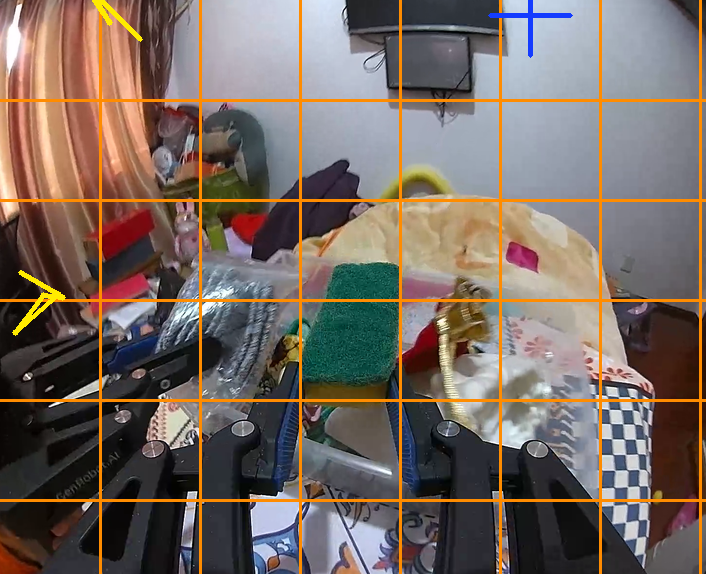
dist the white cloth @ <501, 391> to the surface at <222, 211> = 65 in
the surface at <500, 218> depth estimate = 27 in
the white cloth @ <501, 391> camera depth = 5 in
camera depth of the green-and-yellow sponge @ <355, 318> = 5 in
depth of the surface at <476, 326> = 5 in
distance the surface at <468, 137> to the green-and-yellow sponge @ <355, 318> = 57 in
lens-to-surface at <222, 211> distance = 59 in
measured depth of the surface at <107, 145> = 45 in
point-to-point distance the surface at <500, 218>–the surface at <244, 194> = 56 in
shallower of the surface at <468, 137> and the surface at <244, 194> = The surface at <468, 137>
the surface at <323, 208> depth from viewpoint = 34 in
